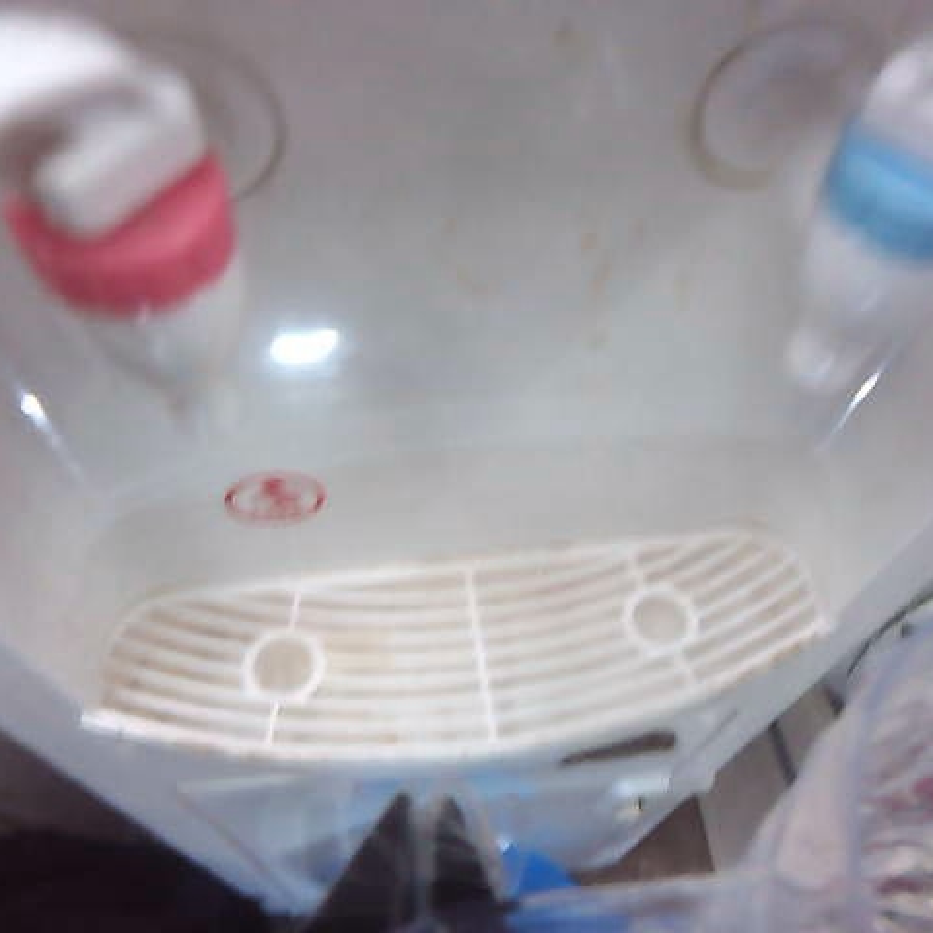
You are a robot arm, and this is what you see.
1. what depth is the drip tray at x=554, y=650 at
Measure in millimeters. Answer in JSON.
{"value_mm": 283}
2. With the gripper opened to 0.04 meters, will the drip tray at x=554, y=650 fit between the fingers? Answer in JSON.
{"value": false}
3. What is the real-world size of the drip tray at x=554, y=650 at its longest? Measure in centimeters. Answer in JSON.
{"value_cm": 22.7}
